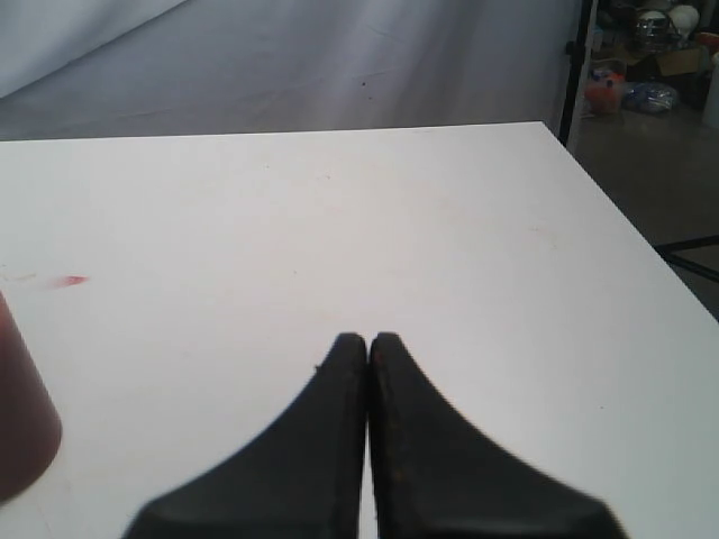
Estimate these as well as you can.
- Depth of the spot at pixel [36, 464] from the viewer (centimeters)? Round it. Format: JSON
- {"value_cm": 32}
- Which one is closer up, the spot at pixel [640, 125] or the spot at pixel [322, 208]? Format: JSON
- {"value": "spot at pixel [322, 208]"}
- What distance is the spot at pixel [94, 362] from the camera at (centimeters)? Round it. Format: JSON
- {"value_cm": 39}
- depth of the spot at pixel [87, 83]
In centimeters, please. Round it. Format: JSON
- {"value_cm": 116}
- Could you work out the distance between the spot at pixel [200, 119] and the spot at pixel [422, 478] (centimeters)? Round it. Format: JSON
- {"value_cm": 129}
